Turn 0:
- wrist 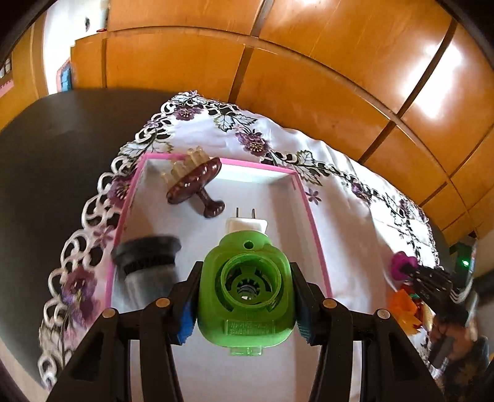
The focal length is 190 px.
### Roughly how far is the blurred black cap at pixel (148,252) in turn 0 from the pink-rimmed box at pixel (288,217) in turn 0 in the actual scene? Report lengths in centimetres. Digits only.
16.3

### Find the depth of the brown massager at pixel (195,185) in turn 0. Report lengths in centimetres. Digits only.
16.2

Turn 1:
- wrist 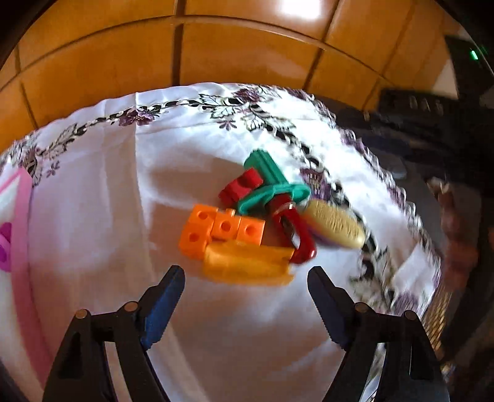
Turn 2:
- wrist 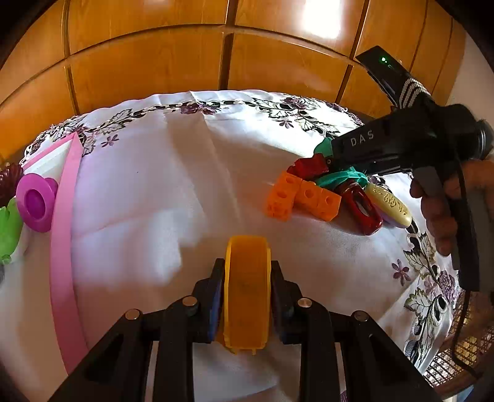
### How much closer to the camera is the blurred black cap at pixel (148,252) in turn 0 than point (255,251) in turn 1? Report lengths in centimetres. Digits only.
2.3

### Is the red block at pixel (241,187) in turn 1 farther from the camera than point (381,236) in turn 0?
nope

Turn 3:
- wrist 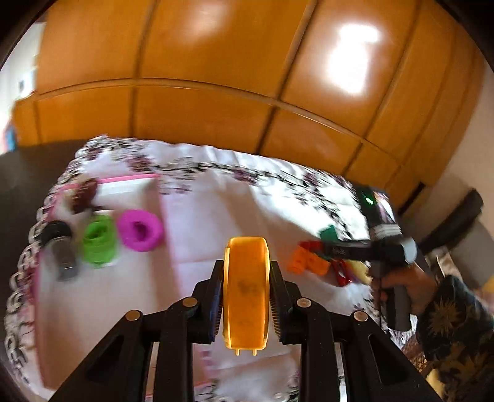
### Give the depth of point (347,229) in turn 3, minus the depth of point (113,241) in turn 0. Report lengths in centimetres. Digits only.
25.2

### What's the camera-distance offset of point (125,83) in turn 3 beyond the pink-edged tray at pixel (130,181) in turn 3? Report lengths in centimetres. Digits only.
5.0

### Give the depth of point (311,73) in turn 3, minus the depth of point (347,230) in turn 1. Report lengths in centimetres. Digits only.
23.1

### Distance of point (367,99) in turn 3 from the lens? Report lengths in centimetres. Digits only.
45.8

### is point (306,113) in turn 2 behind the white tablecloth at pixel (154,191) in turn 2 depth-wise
yep

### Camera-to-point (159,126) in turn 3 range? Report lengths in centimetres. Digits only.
43.9

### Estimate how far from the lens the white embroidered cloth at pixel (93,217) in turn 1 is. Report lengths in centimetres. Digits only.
13.9

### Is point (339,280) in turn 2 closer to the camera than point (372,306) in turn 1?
yep

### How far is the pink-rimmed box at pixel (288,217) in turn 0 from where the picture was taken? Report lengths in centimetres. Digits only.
22.6

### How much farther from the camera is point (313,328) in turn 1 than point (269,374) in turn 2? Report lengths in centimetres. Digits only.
5.0

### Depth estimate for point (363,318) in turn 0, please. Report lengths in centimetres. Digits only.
6.4

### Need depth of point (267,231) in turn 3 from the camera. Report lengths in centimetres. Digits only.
32.0

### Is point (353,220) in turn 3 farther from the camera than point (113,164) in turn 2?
yep

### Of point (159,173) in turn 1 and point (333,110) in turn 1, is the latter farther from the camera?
yep

